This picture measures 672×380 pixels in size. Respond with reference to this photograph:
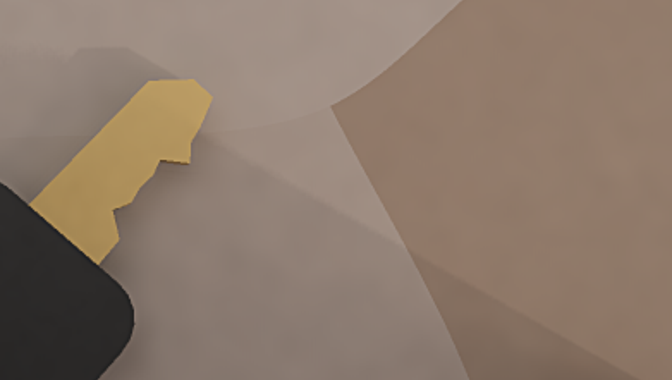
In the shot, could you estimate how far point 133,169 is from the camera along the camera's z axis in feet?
0.318

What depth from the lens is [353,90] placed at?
0.106 m

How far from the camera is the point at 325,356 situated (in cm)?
10.3

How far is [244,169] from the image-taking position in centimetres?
10.2

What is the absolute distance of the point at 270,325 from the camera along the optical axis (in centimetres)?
10.2

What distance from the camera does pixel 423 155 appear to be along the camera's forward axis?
0.353 ft

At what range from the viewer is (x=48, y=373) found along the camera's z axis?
93 mm

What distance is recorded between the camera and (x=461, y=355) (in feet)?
0.350

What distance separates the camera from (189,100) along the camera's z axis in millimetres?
99
